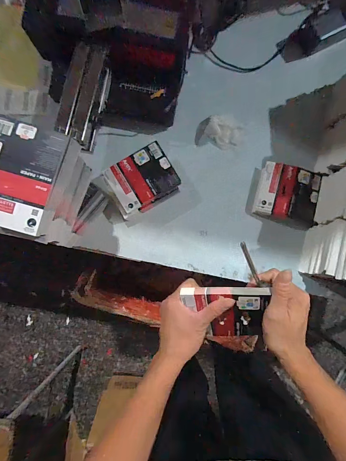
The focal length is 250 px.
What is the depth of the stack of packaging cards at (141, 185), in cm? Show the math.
Opposite edges: (110, 195), (170, 161)
Real size ~ 14.6 cm
Size in the image = sqrt((170 - 110)**2 + (195 - 161)**2) = 69 px
Depth = focal length * real size / size in the image = 250 * 14.6 / 69 = 52.9 cm
